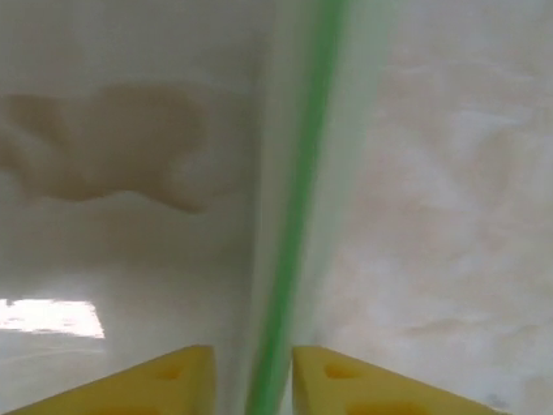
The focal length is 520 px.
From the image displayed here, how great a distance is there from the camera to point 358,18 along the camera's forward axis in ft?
0.39

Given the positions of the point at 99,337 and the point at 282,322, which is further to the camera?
the point at 282,322

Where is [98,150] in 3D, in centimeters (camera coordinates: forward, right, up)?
(10.3, -3.7, 1.2)

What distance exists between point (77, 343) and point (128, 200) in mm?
36

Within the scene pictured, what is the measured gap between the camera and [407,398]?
0.07 metres

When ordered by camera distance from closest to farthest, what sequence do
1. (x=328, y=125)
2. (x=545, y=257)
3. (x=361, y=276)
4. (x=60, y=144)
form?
(x=60, y=144)
(x=328, y=125)
(x=361, y=276)
(x=545, y=257)

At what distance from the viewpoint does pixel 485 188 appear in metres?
0.15

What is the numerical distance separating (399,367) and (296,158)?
0.264 ft

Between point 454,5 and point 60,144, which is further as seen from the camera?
point 454,5

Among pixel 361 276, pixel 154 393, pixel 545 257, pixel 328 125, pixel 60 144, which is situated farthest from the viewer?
pixel 545 257

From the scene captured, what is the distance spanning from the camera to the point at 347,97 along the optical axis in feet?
0.41

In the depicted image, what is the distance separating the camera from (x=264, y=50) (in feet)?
0.36

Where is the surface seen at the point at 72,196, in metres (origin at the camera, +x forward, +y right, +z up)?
(0.104, -0.042, 0.002)

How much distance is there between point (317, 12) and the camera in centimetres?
11.4

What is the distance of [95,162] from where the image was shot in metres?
0.10

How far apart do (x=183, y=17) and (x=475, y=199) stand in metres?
0.10

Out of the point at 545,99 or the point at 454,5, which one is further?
the point at 545,99

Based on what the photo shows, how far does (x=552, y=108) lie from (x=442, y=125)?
0.04 m

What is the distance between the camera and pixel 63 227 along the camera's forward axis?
0.11 metres

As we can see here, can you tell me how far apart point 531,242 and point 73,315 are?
0.464 feet

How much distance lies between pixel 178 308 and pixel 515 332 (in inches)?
4.89

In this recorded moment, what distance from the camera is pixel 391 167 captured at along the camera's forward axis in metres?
0.14

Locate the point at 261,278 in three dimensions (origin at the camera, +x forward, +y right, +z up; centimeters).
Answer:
(13.5, -0.4, -1.8)
